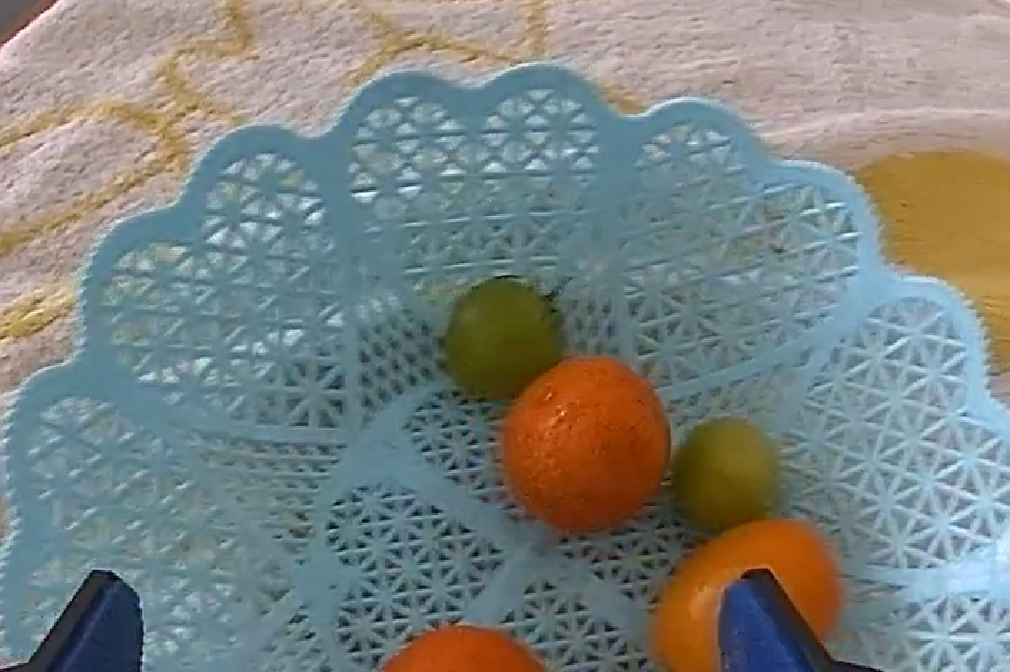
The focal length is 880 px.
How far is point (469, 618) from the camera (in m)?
0.193
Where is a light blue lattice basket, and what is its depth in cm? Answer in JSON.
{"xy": [253, 439], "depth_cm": 20.7}
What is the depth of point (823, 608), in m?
0.167
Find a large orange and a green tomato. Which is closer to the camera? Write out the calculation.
Large orange: at (587, 432), depth ~ 18.3 cm
Green tomato: at (507, 336), depth ~ 20.8 cm
Depths: 18.3 < 20.8
Closer to the camera: large orange
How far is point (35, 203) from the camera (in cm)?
26.0
